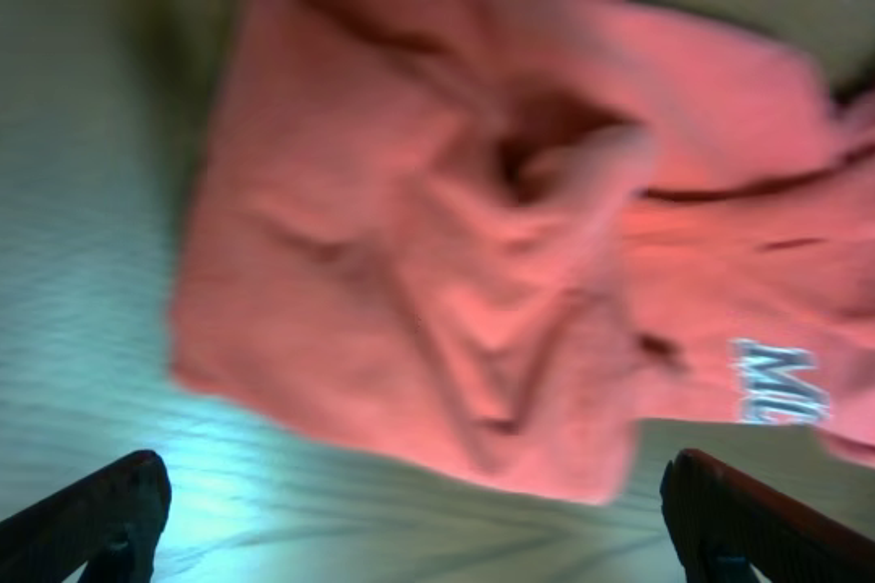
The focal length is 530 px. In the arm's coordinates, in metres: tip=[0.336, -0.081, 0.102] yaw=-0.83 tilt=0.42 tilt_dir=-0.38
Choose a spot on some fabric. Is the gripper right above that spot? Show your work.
Fabric: pixel (459, 172)
Spot straight below the gripper: (317, 326)
Error right in the picture ≈ 0.050 m
Error up in the picture ≈ 0.049 m
Picture right, in the arm's axes = (cos(yaw), sin(yaw)) = (cos(-0.83), sin(-0.83)) = (0.675, -0.738)
Picture up, in the arm's axes = (-sin(yaw), cos(yaw)) = (0.738, 0.675)
Move = error right × picture right + error up × picture up = 0.050 × (0.675, -0.738) + 0.049 × (0.738, 0.675) = (0.070, -0.004) m
New position = tip + move = (0.336, -0.081) + (0.070, -0.004) = (0.406, -0.085) m
Length of the move = √(0.070² + (-0.004)²) = 0.070 m
Lined up (within 0.02 m)? 0.070 ≥ 0.02, so no
